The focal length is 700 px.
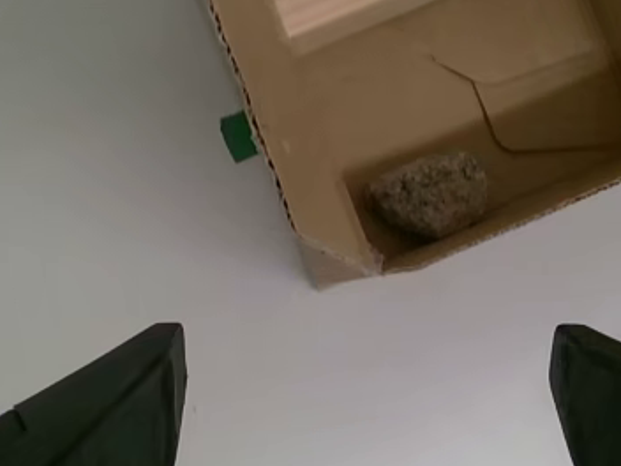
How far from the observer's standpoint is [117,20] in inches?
14.44

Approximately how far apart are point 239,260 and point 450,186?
119 mm

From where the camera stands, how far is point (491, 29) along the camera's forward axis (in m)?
0.414

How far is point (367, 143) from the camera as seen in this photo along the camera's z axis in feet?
1.272

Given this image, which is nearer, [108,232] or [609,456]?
[609,456]

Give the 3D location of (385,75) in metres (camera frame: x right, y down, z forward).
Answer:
(0.042, -0.089, 0.395)

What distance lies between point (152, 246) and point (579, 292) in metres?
0.252

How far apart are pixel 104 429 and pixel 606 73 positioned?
430 millimetres

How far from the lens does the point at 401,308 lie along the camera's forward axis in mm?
389

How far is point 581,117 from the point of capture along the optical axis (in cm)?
42.3

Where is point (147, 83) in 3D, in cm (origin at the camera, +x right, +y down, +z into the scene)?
(-8.7, -7.9, 36.7)

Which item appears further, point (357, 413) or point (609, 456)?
point (357, 413)

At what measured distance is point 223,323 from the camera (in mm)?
363

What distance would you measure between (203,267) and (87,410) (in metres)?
0.294

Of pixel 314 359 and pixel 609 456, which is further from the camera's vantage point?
pixel 314 359

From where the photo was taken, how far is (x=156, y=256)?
359 millimetres

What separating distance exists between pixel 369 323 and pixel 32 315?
0.577ft

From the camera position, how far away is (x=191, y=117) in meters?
0.371

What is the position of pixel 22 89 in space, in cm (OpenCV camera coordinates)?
(-14.8, -7.3, 35.1)

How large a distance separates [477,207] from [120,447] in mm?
324

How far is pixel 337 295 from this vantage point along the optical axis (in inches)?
14.95
